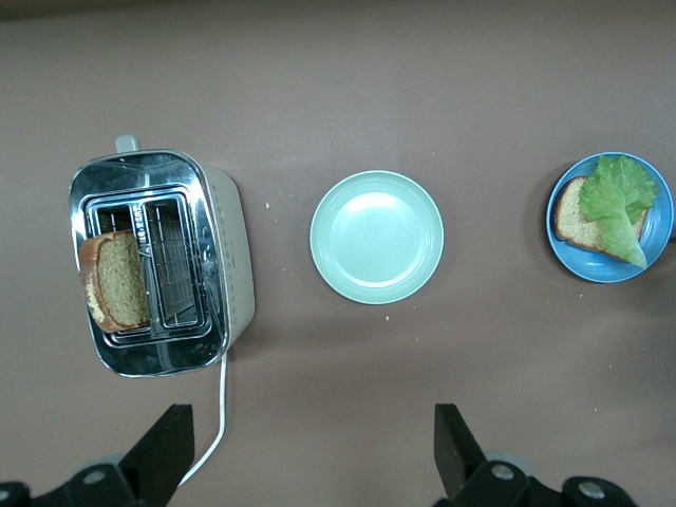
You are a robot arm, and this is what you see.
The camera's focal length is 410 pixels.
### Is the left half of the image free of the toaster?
No.

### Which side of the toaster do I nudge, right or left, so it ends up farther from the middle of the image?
Right.

